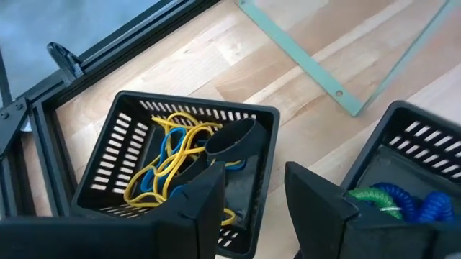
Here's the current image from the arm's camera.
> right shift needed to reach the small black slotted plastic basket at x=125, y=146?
nope
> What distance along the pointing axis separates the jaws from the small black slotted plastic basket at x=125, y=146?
11.4 cm more.
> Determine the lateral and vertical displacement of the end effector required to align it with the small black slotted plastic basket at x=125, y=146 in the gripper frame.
The gripper should go 11.6 cm to the left and 3.7 cm down.
